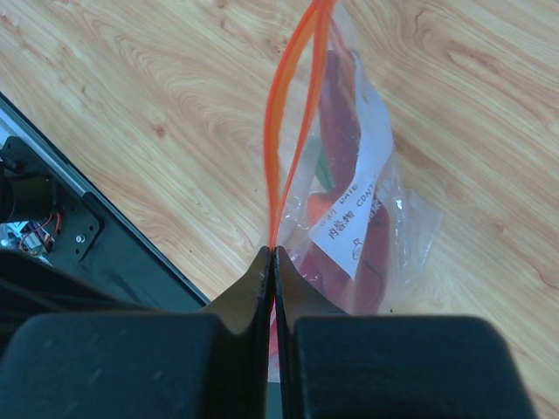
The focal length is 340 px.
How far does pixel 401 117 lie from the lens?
322 mm

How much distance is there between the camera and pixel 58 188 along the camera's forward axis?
1.478 feet

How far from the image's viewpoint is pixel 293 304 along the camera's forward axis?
0.268 ft

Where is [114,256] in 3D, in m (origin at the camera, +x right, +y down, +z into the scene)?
(-0.207, 0.062, 0.433)

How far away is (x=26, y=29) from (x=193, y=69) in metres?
0.273

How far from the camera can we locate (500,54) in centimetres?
29.4

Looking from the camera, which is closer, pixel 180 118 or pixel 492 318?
pixel 492 318

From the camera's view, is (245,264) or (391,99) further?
(245,264)

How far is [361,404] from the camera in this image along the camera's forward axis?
28 mm

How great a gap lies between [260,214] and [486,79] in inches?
9.82

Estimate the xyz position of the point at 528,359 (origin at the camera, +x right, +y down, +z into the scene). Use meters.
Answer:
(0.229, 0.137, 0.302)

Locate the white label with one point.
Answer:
(358, 205)

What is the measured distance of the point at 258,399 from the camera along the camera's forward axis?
69 millimetres

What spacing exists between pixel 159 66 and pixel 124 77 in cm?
5.2

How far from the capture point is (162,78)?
1.310 feet

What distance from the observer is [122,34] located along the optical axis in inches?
16.27

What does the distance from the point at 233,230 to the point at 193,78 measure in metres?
0.180

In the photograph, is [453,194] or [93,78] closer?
[453,194]
